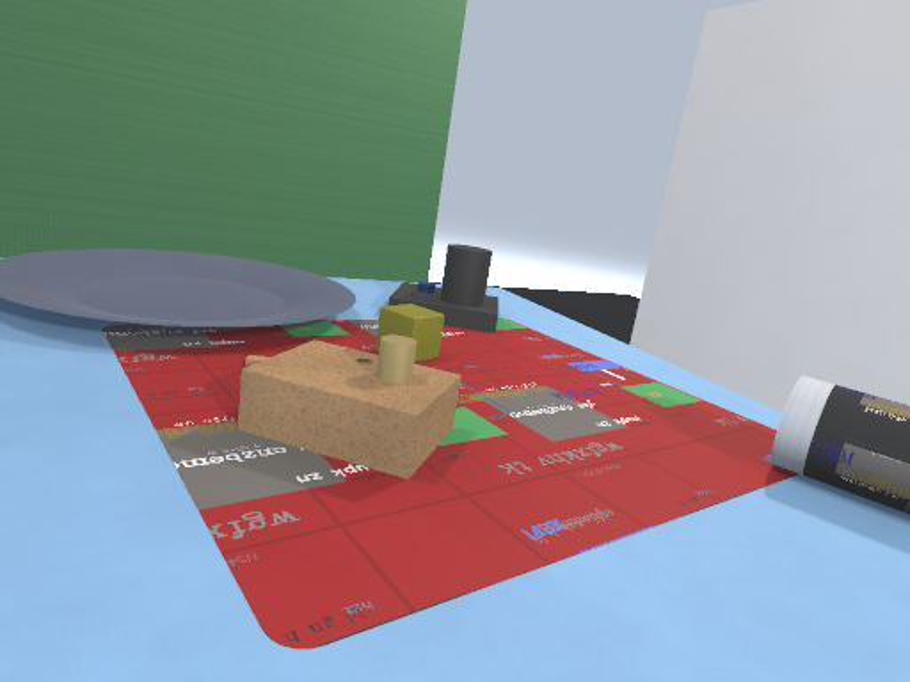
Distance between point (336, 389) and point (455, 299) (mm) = 267
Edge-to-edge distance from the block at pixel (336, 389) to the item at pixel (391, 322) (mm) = 81
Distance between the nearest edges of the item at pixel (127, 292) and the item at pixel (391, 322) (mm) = 35
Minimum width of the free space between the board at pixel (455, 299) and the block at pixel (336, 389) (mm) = 192
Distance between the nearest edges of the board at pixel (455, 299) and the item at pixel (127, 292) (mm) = 29
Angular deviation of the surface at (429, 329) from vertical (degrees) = 0
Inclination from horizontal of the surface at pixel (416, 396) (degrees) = 0
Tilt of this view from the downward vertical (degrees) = 75
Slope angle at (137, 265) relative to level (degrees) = 15
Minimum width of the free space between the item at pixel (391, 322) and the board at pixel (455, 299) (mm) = 77
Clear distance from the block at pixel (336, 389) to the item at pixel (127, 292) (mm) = 67
